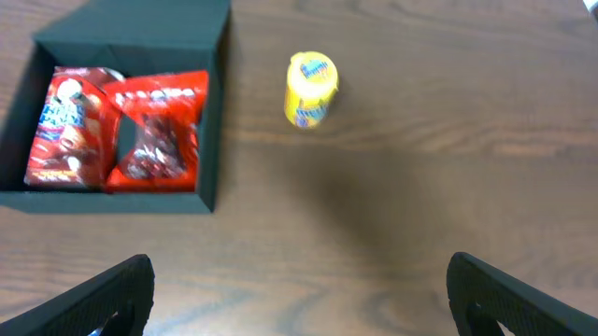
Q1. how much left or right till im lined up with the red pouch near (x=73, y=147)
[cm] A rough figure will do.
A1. Roughly 24 cm to the left.

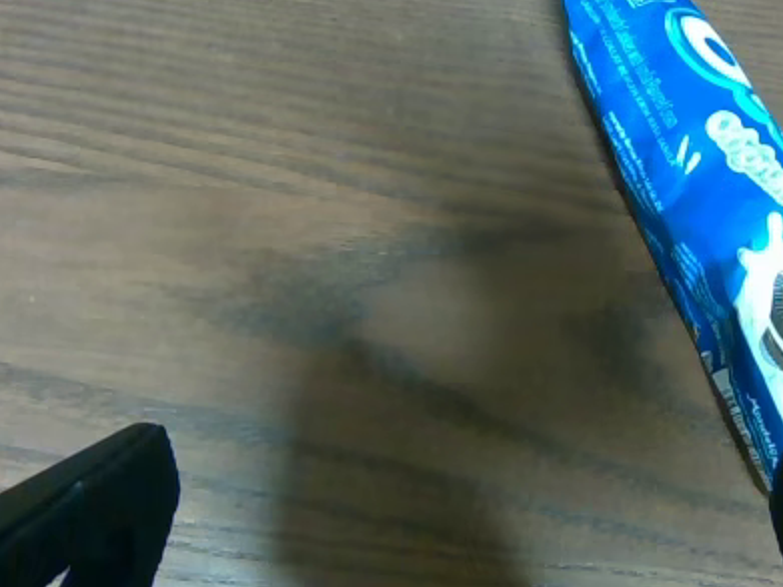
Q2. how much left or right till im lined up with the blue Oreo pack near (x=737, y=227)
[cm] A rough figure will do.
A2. Roughly 7 cm to the right.

